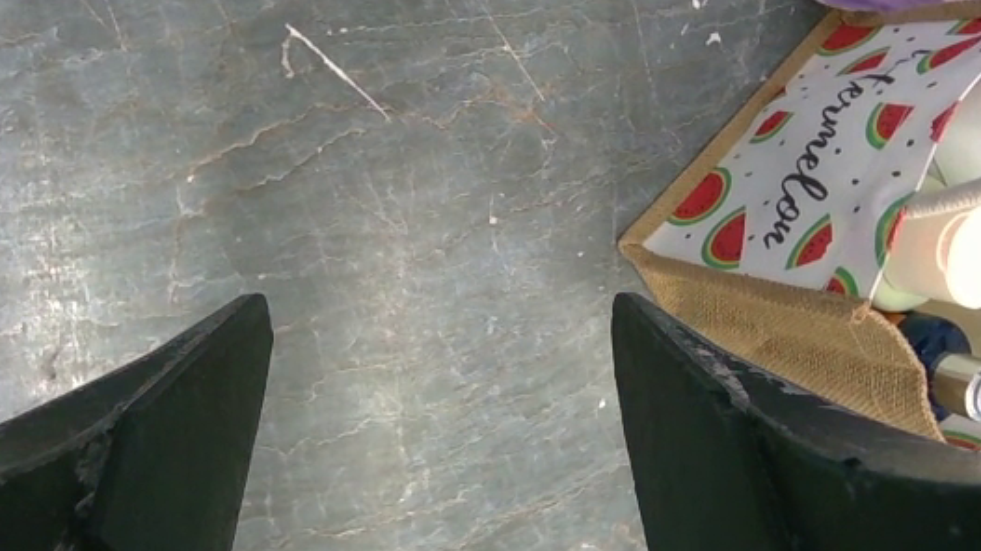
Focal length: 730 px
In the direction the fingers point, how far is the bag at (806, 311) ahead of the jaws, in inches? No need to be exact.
3 in.
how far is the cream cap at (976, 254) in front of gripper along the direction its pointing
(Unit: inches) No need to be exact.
4 in.
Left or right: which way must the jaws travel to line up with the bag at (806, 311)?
Right.
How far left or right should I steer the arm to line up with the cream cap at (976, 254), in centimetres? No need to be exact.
Right 23 cm.
